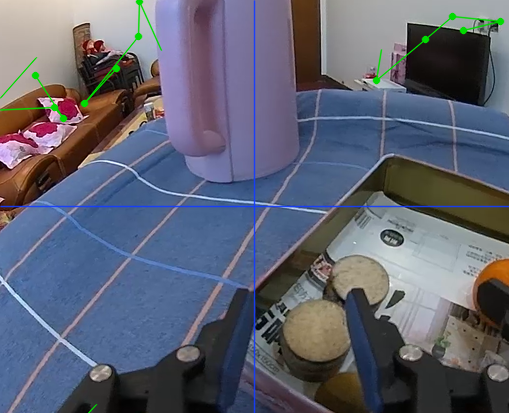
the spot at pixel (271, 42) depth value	25.3 centimetres
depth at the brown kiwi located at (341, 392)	12.1 centimetres
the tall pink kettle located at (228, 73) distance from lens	25.1 centimetres
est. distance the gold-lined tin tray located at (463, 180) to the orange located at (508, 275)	9.3 centimetres
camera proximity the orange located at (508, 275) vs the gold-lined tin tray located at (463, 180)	the orange
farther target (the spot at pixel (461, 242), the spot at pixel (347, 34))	the spot at pixel (347, 34)
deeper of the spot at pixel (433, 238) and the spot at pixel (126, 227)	the spot at pixel (126, 227)
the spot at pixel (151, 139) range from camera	37.2 centimetres
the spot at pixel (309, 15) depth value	352.6 centimetres
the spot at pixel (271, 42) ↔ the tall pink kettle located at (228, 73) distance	5.2 centimetres
